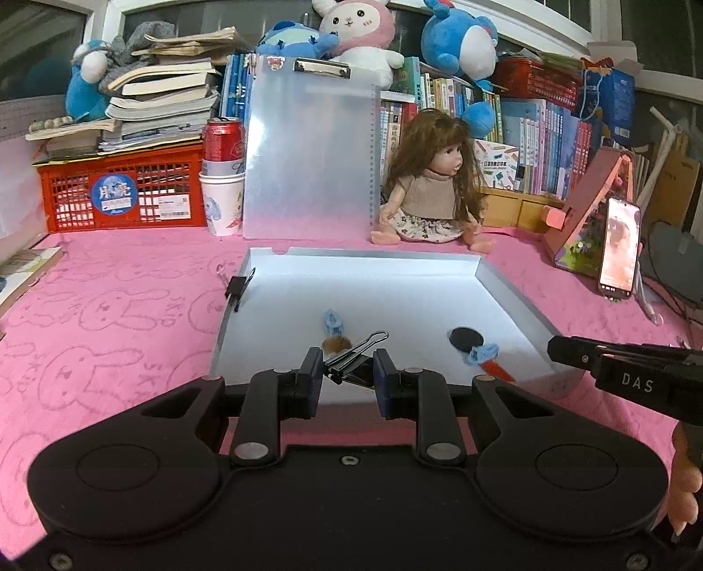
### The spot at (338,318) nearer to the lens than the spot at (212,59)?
yes

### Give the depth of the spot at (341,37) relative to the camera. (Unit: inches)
21.4 inches

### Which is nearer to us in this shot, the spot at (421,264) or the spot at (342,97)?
the spot at (421,264)

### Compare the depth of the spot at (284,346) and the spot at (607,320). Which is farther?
the spot at (607,320)

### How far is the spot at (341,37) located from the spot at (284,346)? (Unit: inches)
24.3 inches

